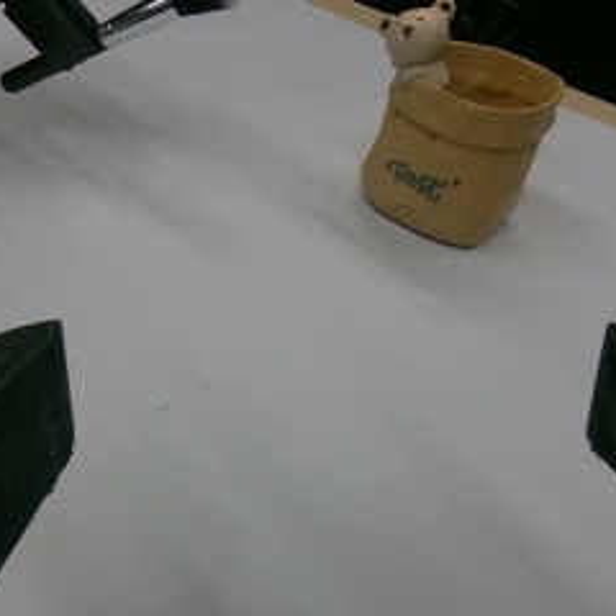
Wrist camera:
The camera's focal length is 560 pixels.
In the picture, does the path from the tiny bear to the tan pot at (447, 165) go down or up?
down
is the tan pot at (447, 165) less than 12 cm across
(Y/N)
Y.
